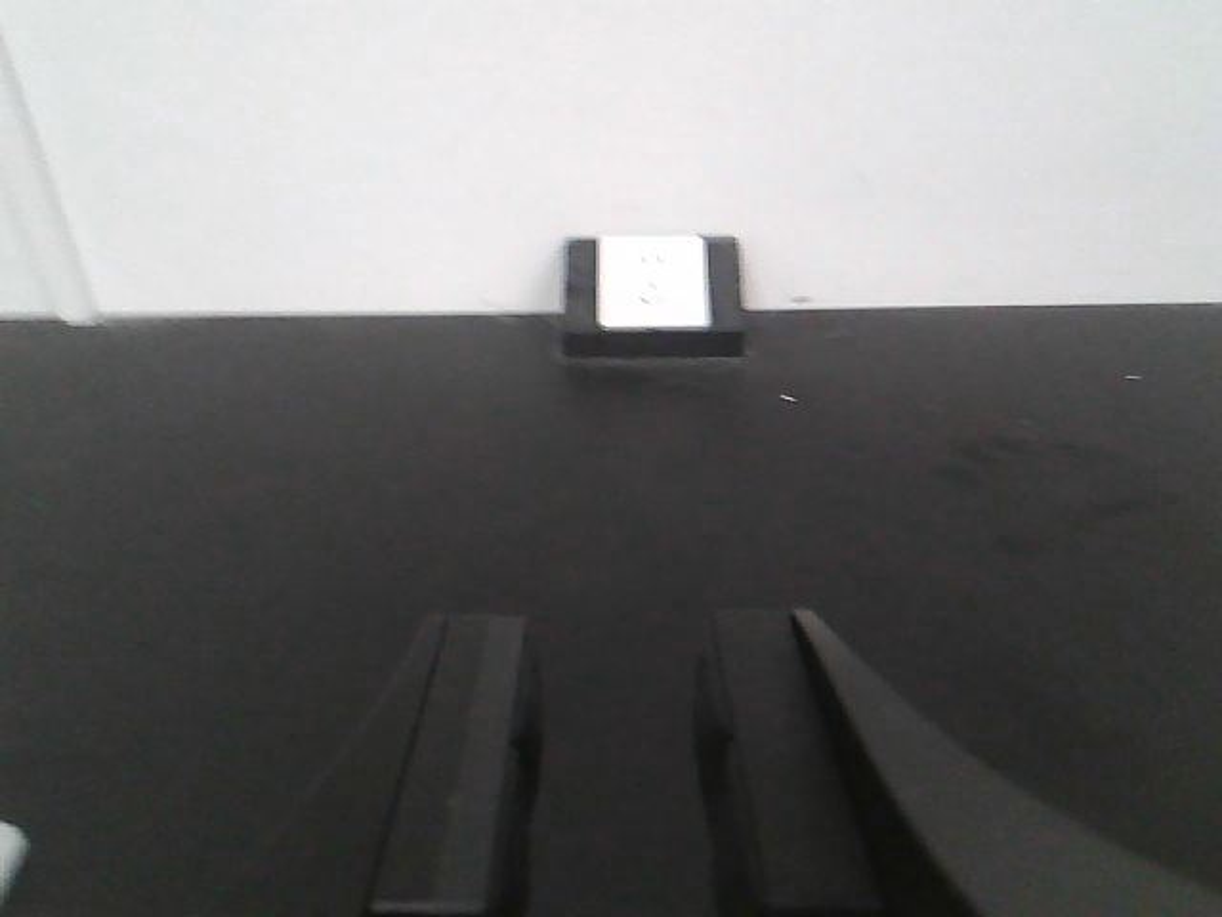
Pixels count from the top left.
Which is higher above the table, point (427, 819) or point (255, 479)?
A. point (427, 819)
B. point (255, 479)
A.
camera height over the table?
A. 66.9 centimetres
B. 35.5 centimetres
B.
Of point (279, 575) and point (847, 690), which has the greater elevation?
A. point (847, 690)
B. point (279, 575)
A.
